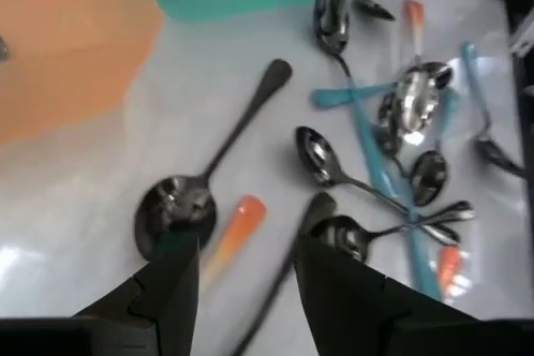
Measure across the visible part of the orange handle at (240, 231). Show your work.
Real size ~ 5.9 cm
Opposite edges: (214, 281), (258, 198)
Size in pixels = sqrt((258 - 214)**2 + (281 - 198)**2) = 94 px
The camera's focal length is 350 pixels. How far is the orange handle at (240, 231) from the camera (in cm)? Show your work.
Depth = focal length * real size / size in pixels = 350 * 5.9 / 94 = 22.0 cm
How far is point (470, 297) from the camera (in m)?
0.262
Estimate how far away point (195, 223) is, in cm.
18.5
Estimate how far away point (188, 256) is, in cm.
8.7
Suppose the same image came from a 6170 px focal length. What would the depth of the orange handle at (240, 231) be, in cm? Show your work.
Depth = focal length * real size / size in pixels = 6170 * 5.9 / 94 = 387.3 cm
